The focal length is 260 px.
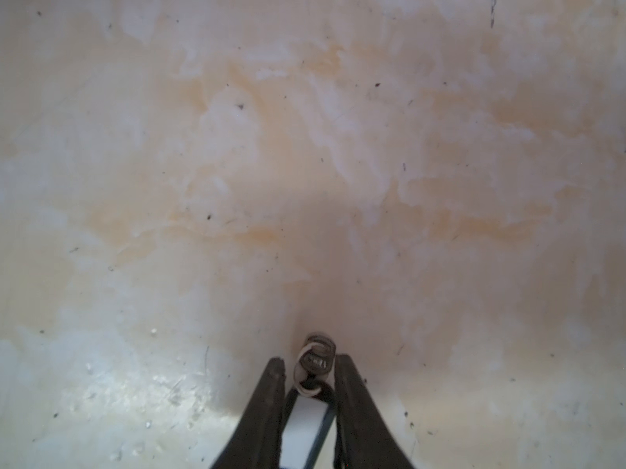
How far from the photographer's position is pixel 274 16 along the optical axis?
0.341 feet

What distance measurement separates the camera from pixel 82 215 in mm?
97

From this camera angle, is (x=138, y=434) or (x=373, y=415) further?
(x=138, y=434)

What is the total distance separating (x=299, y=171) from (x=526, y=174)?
0.105m

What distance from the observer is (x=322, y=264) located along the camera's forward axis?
0.110 metres

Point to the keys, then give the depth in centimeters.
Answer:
[315,362], 10.9 centimeters

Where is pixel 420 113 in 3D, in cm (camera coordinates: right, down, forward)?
(4.7, -5.0, 11.4)

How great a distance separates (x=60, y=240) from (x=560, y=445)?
23.4 centimetres

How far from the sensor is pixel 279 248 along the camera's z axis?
0.352 ft

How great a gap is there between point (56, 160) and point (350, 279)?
0.120 meters

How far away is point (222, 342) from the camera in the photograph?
0.346 ft

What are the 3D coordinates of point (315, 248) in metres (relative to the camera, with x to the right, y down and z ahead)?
(0.001, 0.005, 0.109)

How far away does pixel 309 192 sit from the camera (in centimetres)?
10.8

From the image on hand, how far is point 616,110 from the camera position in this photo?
0.128 meters

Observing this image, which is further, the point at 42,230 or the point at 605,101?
the point at 605,101

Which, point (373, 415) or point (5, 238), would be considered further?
point (5, 238)

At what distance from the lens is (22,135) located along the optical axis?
0.093m

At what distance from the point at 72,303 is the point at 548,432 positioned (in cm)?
21.4
